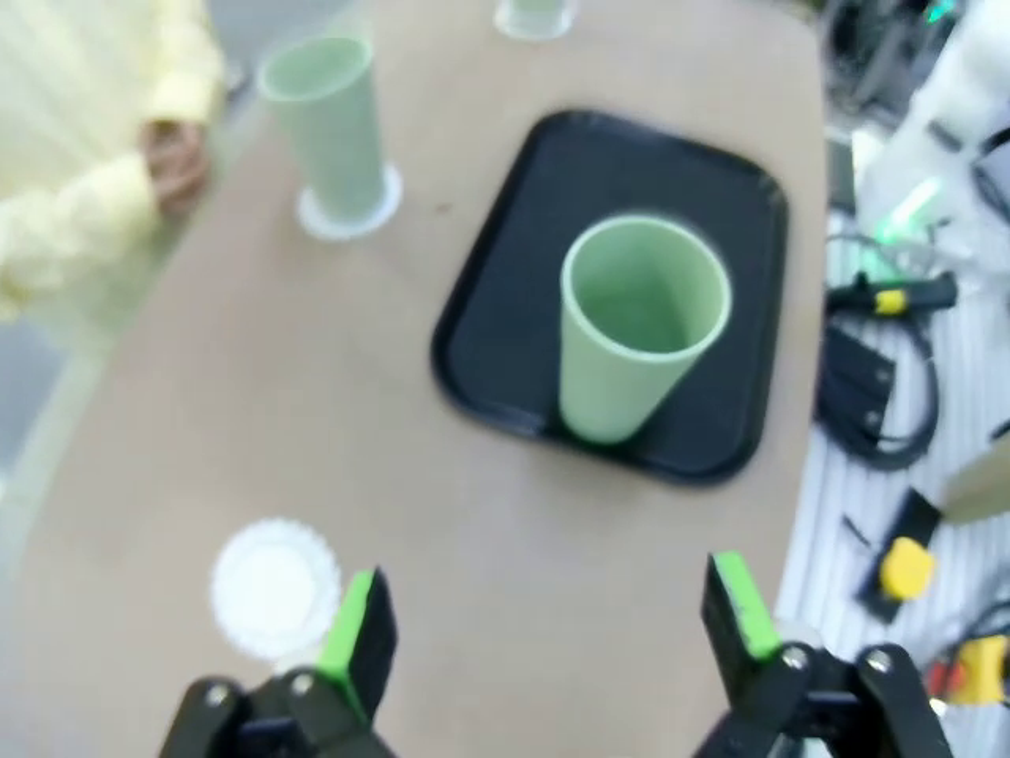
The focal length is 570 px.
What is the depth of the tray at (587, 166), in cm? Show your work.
True size ≈ 26.2 cm
Edge pixels: (474, 248), (775, 337)
Apparent size = √((775 - 474)² + (337 - 248)²) = 314 px
Distance from the camera = focal length · true size / apparent size = 570 · 26.2 / 314 = 47.6 cm
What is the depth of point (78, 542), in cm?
37.9
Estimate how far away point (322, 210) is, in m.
0.482
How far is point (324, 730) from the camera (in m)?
0.075
